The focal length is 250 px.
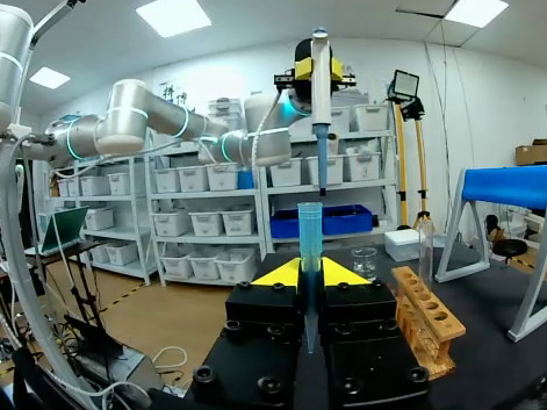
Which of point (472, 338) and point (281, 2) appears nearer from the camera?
point (472, 338)

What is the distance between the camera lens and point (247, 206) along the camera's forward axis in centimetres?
250.9

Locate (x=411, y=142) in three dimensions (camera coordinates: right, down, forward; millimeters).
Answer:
(1469, -649, 2258)

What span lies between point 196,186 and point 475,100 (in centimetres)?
339.5

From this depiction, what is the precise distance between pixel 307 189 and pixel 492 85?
2968mm

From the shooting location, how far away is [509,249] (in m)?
1.164

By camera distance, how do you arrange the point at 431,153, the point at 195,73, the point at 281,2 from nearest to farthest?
the point at 281,2, the point at 431,153, the point at 195,73

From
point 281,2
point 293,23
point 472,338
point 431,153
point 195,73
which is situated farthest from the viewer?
point 195,73

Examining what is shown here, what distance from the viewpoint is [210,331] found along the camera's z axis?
1.576 meters

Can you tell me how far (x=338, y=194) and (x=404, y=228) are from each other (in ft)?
2.865

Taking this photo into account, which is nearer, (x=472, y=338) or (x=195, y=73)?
(x=472, y=338)

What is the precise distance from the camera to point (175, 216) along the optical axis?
223.3 centimetres

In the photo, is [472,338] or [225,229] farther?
[225,229]

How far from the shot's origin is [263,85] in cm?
248.7

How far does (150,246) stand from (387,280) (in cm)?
268.8

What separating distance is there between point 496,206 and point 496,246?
1220mm

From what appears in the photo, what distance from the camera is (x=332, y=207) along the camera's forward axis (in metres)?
2.507

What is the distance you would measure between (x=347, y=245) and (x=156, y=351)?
76.93 inches

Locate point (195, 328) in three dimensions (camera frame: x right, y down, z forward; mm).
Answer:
(-610, 931, 1619)

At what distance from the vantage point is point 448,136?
2204 millimetres

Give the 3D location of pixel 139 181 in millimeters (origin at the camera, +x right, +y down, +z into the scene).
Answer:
(-1610, -221, 2616)

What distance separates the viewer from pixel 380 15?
1.751 m

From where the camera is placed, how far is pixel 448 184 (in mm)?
2236
